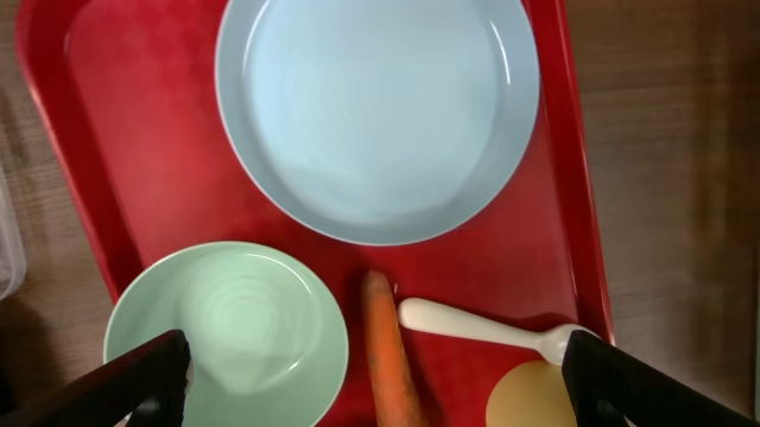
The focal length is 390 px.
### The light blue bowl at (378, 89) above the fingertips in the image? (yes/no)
yes

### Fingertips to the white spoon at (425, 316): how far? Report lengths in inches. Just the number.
6.3

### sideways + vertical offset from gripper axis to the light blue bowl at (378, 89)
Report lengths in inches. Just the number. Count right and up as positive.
[-0.1, 1.5]

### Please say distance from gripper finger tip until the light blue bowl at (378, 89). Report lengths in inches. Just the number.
7.0

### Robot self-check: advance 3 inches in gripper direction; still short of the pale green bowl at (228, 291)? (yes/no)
yes

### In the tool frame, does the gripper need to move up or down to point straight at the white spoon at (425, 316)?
down

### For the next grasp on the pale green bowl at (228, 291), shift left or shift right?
left

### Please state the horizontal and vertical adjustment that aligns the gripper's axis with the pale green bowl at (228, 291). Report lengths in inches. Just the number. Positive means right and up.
[-3.6, -2.9]

